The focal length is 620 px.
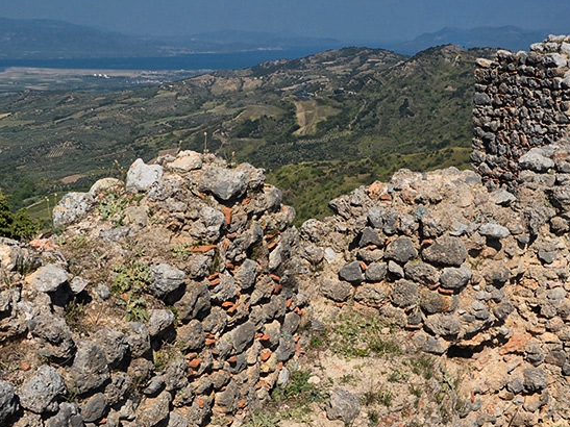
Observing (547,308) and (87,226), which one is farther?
(547,308)

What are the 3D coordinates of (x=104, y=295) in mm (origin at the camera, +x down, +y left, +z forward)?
(989, 2198, 7444)

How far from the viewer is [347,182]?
2807 inches

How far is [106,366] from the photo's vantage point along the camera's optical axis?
276 inches

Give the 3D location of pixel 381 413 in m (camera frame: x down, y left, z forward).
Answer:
(2.84, -1.35, 9.08)

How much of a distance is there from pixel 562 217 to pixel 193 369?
6879mm

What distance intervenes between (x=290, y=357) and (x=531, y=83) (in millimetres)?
10030

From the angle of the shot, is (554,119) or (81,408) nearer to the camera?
(81,408)

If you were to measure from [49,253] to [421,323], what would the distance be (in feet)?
18.9

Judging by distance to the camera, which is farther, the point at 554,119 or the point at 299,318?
the point at 554,119

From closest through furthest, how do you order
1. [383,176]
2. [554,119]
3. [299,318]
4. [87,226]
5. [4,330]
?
[4,330] → [87,226] → [299,318] → [554,119] → [383,176]

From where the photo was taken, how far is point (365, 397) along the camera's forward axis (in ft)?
30.1

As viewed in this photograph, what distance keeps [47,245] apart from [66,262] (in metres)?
0.52

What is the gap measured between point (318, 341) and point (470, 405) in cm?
257

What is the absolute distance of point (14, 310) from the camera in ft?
21.6

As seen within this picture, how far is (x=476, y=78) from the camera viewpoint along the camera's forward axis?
17.3m

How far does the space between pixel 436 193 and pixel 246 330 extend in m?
3.88

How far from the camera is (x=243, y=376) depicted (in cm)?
871

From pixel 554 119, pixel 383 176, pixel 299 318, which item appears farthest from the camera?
pixel 383 176

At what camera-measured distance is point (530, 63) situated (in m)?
15.6

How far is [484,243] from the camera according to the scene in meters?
10.1

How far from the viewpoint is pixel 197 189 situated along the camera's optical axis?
819 centimetres

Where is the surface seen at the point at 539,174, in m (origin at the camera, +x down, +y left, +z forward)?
(-0.73, -4.61, 11.71)
